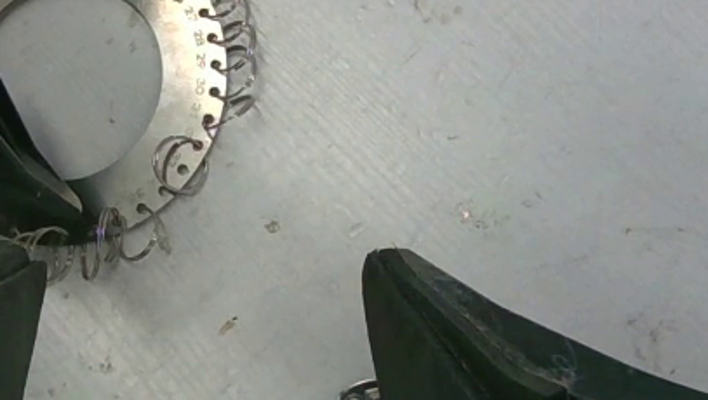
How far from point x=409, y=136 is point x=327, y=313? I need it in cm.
7.6 centimeters.
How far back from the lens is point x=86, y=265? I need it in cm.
29.6 centimeters.
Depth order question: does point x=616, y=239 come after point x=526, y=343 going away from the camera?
Yes.
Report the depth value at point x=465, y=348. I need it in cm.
9.7 centimeters.
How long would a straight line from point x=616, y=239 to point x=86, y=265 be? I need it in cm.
20.4 centimeters.
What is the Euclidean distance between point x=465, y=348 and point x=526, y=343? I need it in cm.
0.7 centimeters.
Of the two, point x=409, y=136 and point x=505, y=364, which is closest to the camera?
Point x=505, y=364.
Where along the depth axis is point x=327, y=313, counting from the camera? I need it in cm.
29.6 centimeters.
